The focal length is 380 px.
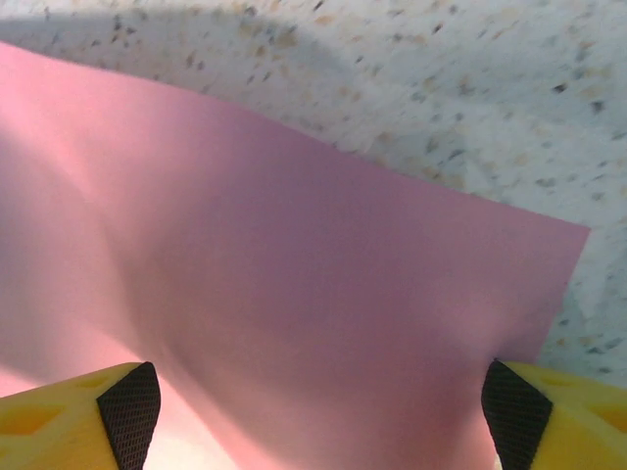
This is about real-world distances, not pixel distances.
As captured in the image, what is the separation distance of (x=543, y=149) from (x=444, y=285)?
0.04 meters

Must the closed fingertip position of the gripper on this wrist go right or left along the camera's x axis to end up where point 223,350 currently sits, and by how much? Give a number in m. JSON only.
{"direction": "left", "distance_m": 0.027}

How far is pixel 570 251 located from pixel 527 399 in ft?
0.11

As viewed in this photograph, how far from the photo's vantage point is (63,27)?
0.336 feet

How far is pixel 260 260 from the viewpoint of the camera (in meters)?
0.10

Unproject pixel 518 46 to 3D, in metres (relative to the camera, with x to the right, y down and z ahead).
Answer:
(0.044, -0.041, 0.081)

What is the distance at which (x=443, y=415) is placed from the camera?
97 mm

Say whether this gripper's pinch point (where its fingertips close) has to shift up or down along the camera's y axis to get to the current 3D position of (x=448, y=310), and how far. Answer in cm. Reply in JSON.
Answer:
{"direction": "up", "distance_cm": 1.7}

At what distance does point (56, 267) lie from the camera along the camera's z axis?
0.376ft

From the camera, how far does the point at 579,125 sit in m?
0.08

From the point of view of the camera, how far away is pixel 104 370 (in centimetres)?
8.5

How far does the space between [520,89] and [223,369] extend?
10.2cm

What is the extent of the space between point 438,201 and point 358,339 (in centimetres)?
4.0

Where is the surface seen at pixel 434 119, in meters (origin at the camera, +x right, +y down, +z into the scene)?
(0.027, -0.027, 0.087)

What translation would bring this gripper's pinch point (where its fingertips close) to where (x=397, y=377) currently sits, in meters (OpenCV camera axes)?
(0.020, 0.001, 0.005)

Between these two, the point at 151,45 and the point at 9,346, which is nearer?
the point at 151,45

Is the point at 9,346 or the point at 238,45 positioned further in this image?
the point at 9,346

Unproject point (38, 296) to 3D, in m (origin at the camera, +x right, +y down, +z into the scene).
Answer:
(-0.086, 0.018, 0.117)

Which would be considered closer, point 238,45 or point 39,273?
point 238,45

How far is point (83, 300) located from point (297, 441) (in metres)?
0.07

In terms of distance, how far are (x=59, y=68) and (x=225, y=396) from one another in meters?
0.10

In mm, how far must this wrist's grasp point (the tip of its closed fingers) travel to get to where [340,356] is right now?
10

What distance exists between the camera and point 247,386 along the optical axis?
107mm

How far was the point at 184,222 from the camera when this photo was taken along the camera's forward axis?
10.4 cm

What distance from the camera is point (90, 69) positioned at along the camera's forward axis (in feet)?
0.34
